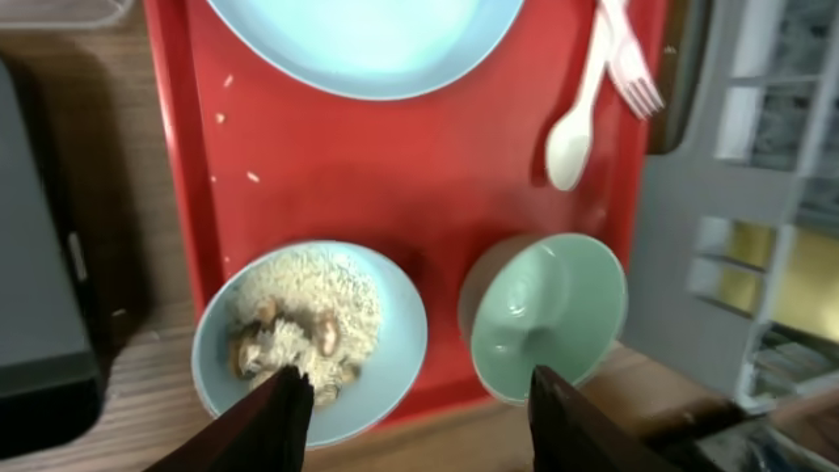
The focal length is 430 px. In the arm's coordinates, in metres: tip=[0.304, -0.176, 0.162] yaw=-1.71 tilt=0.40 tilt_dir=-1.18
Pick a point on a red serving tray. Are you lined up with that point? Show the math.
Red serving tray: pixel (407, 177)
Going straight down, the gripper lands at: (320, 225)
Error right in the picture ≈ 0.053 m
Error up in the picture ≈ 0.026 m
Picture right, in the arm's axes = (cos(yaw), sin(yaw)) = (cos(-1.71), sin(-1.71)) = (-0.139, -0.990)
Picture up, in the arm's axes = (-sin(yaw), cos(yaw)) = (0.990, -0.139)
Move = error right × picture right + error up × picture up = 0.053 × (-0.139, -0.990) + 0.026 × (0.990, -0.139) = (0.018, -0.056) m
Goal = tip + move = (0.304, -0.176) + (0.018, -0.056) = (0.322, -0.232) m
Distance to move = √(0.018² + (-0.056)²) = 0.059 m
Lined up (within 0.02 m)? 0.059 ≥ 0.02, so no
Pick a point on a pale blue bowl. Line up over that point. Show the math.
Pale blue bowl: pixel (371, 397)
Going straight down, the gripper lands at: (320, 225)
Error right in the picture ≈ 0.021 m
Error up in the picture ≈ -0.098 m
Picture right, in the arm's axes = (cos(yaw), sin(yaw)) = (cos(-1.71), sin(-1.71)) = (-0.139, -0.990)
Picture up, in the arm's axes = (-sin(yaw), cos(yaw)) = (0.990, -0.139)
Move = error right × picture right + error up × picture up = 0.021 × (-0.139, -0.990) + (-0.098) × (0.990, -0.139) = (-0.100, -0.007) m
Goal = tip + move = (0.304, -0.176) + (-0.100, -0.007) = (0.204, -0.183) m
Distance to move = √((-0.100)² + (-0.007)²) = 0.100 m
Lined up before the move (within 0.02 m)? 0.100 ≥ 0.02, so no
